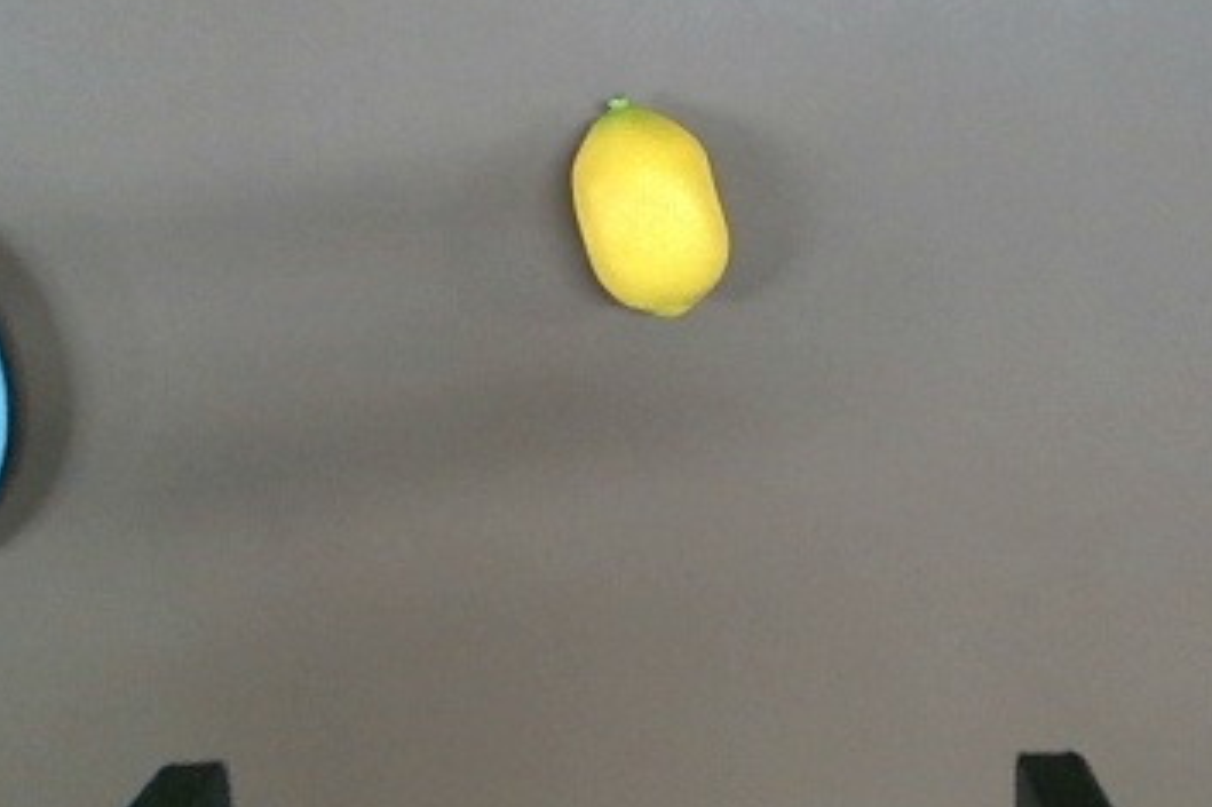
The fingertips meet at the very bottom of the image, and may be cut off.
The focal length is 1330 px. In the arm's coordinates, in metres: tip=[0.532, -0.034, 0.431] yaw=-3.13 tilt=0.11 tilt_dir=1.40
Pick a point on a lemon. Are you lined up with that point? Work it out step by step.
Lemon: pixel (650, 211)
Going straight down, the gripper lands at: (697, 230)
Error right in the picture ~ -0.019 m
Error up in the picture ~ 0.008 m
Picture right, in the arm's axes = (cos(yaw), sin(yaw)) = (cos(-3.13), sin(-3.13)) = (-1.000, -0.012)
Picture up, in the arm's axes = (-sin(yaw), cos(yaw)) = (0.012, -1.000)
Move = error right * picture right + error up * picture up = -0.019 * (-1.000, -0.012) + 0.008 * (0.012, -1.000) = (0.019, -0.008) m
Target = tip + move = (0.532, -0.034) + (0.019, -0.008) = (0.551, -0.042) m
Distance to move = sqrt(0.019**2 + (-0.008)**2) = 0.021 m
Lined up (within 0.02 m)? 0.021 >= 0.02, so no
